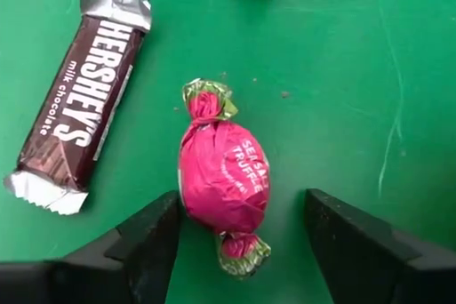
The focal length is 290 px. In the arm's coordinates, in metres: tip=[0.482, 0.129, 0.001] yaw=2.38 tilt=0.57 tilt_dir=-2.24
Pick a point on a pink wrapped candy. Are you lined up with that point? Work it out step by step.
Pink wrapped candy: pixel (223, 188)
Going straight down, the gripper lands at: (241, 208)
Offset right in the picture ≈ -0.006 m
Offset up in the picture ≈ 0.005 m
Picture right, in the arm's axes = (cos(yaw), sin(yaw)) = (cos(2.38), sin(2.38)) = (-0.724, 0.690)
Picture up, in the arm's axes = (-sin(yaw), cos(yaw)) = (-0.690, -0.724)
Move = offset right × picture right + offset up × picture up = -0.006 × (-0.724, 0.690) + 0.005 × (-0.690, -0.724) = (0.001, -0.008) m
Target = tip + move = (0.482, 0.129) + (0.001, -0.008) = (0.483, 0.121) m
Distance to move = √(0.001² + (-0.008)²) = 0.008 m
Lined up (within 0.02 m)? 0.008 < 0.02, so yes
